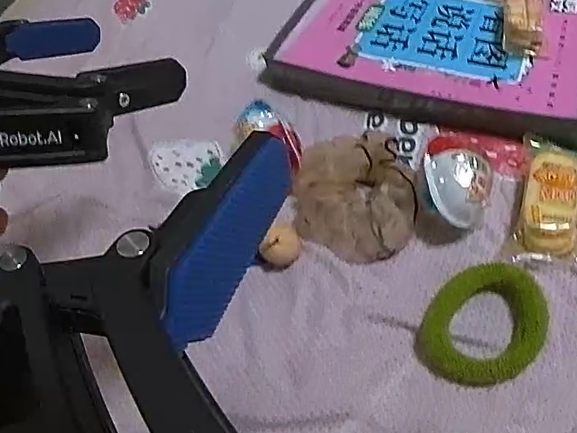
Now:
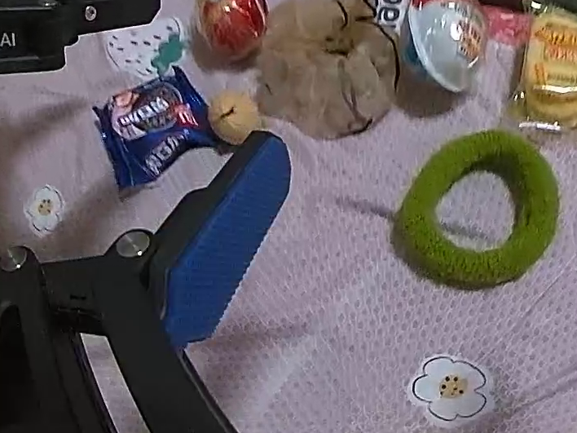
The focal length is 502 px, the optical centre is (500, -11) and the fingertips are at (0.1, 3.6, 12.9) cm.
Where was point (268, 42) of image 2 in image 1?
[304, 182]
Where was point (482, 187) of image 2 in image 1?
[487, 306]
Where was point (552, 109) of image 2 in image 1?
[546, 242]
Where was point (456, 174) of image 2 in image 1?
[466, 296]
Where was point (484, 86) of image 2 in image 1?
[489, 219]
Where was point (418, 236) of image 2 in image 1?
[435, 346]
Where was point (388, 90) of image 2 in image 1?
[408, 222]
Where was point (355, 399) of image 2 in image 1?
out of view
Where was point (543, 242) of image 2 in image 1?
[534, 351]
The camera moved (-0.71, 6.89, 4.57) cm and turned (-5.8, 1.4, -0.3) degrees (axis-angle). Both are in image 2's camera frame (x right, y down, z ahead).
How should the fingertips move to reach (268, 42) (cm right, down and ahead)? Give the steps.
In image 1: (304, 182)
Lens distortion: too large to triangulate
Estimated depth ≈ 27.1 cm
Right of the camera ≈ -13.6 cm
Down from the camera ≈ 3.1 cm
From the fingertips = (right, down, depth) - fingertips = (-13.6, 3.1, 27.1) - (0.1, 3.6, 12.9) = (-13.7, -0.5, 14.2) cm
Between the fingers? no
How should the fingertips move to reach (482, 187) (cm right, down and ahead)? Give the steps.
In image 1: (487, 306)
Lens distortion: too large to triangulate
Estimated depth ≈ 24.1 cm
Right of the camera ≈ -0.9 cm
Down from the camera ≈ 10.1 cm
From the fingertips = (right, down, depth) - fingertips = (-0.9, 10.1, 24.1) - (0.1, 3.6, 12.9) = (-1.0, 6.5, 11.2) cm
Between the fingers? no
